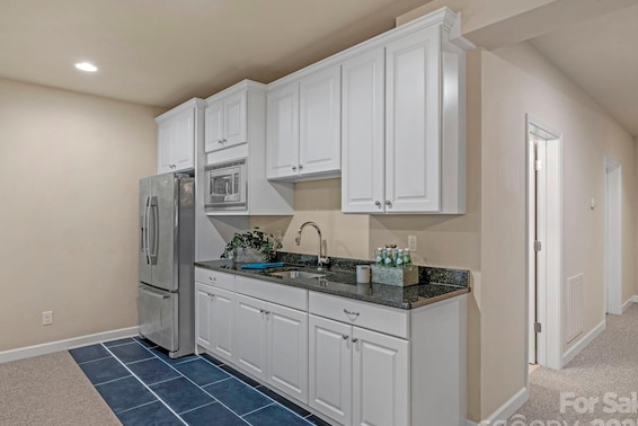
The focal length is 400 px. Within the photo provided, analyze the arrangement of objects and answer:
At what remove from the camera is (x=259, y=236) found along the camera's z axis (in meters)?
3.98

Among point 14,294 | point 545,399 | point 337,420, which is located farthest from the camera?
point 14,294

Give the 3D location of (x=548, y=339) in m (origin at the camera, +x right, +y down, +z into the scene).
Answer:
(2.04, 1.13, 3.55)

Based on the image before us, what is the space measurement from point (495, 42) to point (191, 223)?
116 inches

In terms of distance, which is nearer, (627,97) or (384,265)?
(384,265)

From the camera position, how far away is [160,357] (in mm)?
3763

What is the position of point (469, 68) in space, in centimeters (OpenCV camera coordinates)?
(92, -89, 247)

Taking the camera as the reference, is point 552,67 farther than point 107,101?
No

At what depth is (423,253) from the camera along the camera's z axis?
8.65ft

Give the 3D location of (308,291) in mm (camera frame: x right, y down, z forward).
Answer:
(-71, 514, 2610)

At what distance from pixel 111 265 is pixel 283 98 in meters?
2.68

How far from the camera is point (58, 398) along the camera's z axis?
9.61ft

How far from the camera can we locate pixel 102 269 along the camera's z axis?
14.1 ft

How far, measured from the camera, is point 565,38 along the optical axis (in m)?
3.01

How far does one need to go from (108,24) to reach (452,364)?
10.3 ft

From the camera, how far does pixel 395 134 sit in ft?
8.12

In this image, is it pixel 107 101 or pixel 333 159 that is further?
pixel 107 101

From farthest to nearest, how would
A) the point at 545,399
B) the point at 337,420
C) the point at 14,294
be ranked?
the point at 14,294 > the point at 545,399 > the point at 337,420

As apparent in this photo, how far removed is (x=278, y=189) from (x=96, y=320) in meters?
2.49

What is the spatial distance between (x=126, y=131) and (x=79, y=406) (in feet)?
9.41

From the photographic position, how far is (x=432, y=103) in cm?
231

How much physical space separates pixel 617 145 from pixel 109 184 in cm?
639

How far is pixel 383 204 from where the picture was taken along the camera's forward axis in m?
2.55
